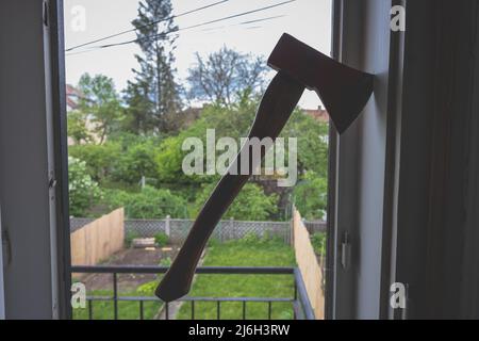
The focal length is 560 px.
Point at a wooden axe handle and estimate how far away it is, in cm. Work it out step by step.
Position in the image: (230, 185)
Edge pixels: (164, 301), (292, 79)
Size in pixels = √((292 - 164)² + (301 - 79)²) = 256 px
Actual size ≈ 34.3 cm
Depth = focal length · actual size / size in pixels = 560 · 34.3 / 256 = 75.0 cm
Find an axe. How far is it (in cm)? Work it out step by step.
Position in the image: (270, 125)
Edge pixels: (155, 293), (330, 59)
Size in pixels = √((330 - 155)² + (293 - 59)²) = 292 px
Actual size ≈ 39.1 cm
Depth = focal length · actual size / size in pixels = 560 · 39.1 / 292 = 75.0 cm
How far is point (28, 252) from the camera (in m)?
0.837
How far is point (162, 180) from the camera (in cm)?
88.8
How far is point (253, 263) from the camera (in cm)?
91.3
